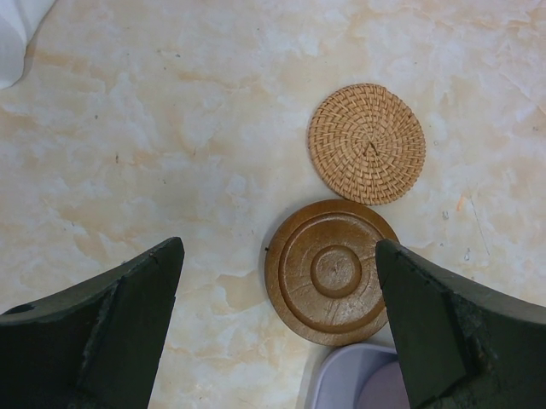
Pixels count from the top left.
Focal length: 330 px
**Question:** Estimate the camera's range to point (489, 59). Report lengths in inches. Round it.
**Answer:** Maybe 12 in.

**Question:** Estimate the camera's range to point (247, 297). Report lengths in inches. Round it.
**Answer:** Maybe 10 in.

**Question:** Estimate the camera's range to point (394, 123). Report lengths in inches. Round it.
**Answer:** Maybe 11 in.

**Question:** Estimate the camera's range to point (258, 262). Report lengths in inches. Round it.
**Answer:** Maybe 10 in.

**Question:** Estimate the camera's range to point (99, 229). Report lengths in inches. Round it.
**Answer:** Maybe 9 in.

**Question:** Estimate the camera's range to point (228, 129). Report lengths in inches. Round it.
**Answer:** Maybe 10 in.

